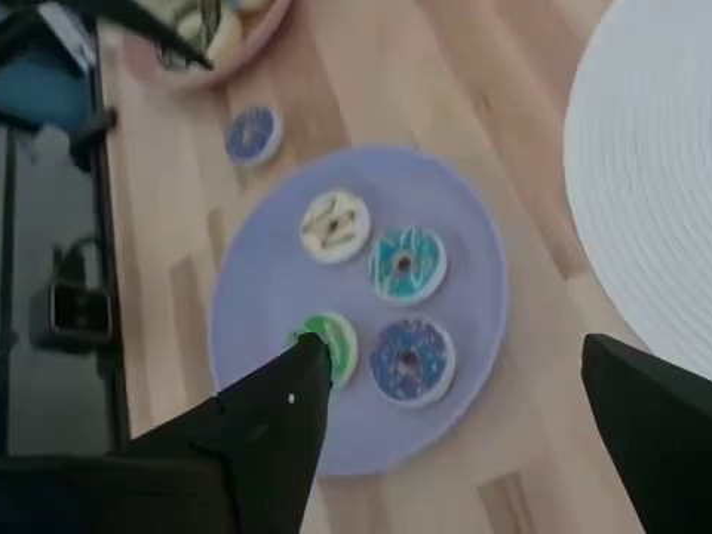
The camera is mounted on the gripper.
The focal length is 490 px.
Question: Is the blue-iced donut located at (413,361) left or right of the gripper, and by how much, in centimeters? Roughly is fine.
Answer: Left: 1 centimeter

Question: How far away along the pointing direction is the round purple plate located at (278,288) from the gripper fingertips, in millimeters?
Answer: ~202 millimeters

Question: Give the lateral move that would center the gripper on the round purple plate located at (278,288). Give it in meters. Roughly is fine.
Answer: Left: 0.10 meters

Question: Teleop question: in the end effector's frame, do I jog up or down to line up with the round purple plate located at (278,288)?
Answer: Down

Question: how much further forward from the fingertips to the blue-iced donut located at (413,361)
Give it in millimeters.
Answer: ~132 millimeters

